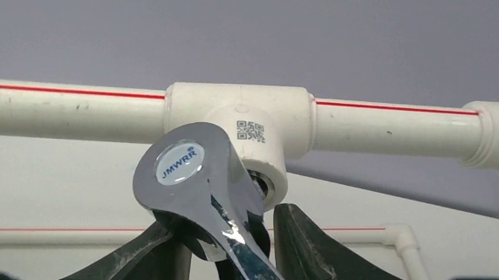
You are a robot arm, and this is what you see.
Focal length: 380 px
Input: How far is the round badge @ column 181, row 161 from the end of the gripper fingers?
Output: About 4.8cm straight-line.
